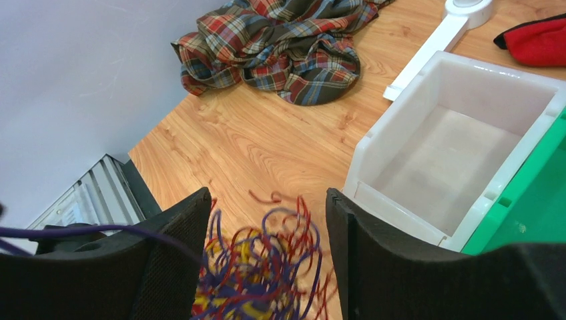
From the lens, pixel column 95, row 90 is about 0.514m away.
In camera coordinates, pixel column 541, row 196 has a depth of 0.269m.
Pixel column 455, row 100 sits 0.329m from the camera.
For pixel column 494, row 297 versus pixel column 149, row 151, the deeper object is pixel column 149, row 151.
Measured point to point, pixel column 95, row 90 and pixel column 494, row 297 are 0.616m apart.
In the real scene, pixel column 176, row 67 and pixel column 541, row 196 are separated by 0.594m, point to point.
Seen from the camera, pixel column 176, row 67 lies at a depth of 0.577m.
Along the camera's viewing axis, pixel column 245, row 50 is 0.474m out.
